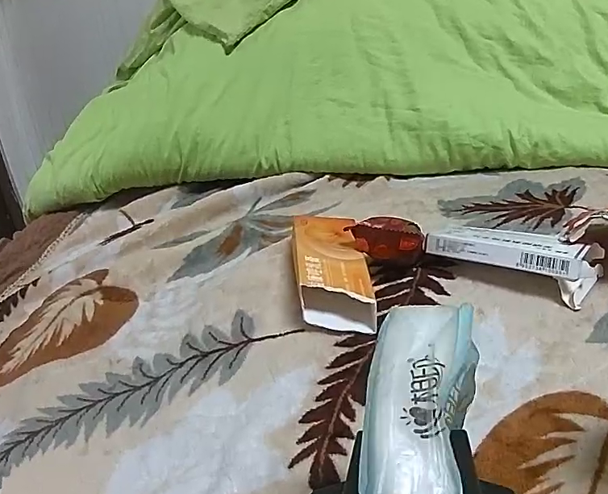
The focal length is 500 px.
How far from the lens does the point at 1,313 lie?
0.430 meters

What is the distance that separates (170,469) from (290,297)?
0.143 m

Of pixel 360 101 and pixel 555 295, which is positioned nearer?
pixel 555 295

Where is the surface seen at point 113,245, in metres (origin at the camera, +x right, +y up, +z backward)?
(-0.199, 0.007, -0.489)

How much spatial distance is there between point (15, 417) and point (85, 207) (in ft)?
1.273

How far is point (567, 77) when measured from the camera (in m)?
0.523

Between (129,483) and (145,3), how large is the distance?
37.46 inches

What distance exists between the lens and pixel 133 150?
57.3 centimetres

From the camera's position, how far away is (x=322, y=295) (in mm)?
290

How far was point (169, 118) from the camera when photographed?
57.1 cm

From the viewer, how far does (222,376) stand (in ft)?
0.926

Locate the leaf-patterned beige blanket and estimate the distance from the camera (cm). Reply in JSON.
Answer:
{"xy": [92, 425], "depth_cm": 26.7}

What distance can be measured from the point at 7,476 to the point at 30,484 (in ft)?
0.076

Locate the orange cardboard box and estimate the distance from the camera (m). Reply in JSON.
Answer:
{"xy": [332, 281], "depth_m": 0.294}

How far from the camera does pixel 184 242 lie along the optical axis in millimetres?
460

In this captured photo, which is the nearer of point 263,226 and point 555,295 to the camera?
point 555,295

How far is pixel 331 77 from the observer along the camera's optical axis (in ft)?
1.810

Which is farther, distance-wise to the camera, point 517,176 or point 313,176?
point 313,176

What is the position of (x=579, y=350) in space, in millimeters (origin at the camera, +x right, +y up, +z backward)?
(152, -56, -241)
